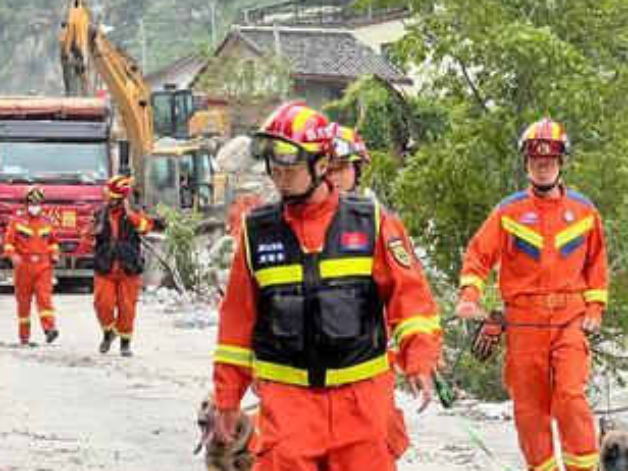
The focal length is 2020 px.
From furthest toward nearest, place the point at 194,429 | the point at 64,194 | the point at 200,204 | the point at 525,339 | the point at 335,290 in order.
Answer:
the point at 200,204
the point at 64,194
the point at 194,429
the point at 525,339
the point at 335,290

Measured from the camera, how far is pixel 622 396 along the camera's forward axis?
18942 mm

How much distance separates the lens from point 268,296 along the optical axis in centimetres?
722

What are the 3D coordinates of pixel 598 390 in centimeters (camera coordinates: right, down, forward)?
(266, 145, 1891)

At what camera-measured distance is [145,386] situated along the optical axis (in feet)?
62.1

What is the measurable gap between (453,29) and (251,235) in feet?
53.4

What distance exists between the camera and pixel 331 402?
714 cm

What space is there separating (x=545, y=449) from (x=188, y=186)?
39.5m

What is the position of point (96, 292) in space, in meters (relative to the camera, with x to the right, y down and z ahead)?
(-2.47, 0.65, 23.00)

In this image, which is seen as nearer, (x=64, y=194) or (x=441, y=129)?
(x=441, y=129)

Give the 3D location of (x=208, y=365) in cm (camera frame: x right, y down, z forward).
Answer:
(-111, 138, 2138)

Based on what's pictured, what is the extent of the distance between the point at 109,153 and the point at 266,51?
130 feet

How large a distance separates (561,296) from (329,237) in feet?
12.0

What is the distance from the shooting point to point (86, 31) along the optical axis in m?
44.8

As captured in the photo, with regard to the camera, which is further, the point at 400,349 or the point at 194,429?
the point at 194,429

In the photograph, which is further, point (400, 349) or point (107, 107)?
point (107, 107)

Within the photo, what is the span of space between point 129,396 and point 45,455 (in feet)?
14.9

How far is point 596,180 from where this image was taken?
22.8 meters

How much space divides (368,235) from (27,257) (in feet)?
54.8

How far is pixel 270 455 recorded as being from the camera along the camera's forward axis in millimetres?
7093

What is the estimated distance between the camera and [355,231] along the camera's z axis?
7.25 meters

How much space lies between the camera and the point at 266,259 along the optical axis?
7.21m

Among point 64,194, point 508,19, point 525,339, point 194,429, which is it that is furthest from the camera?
point 64,194
